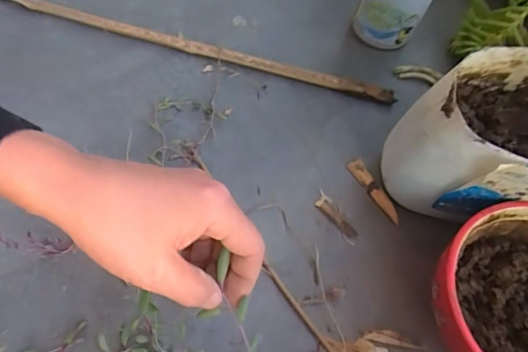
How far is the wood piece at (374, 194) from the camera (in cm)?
40.2
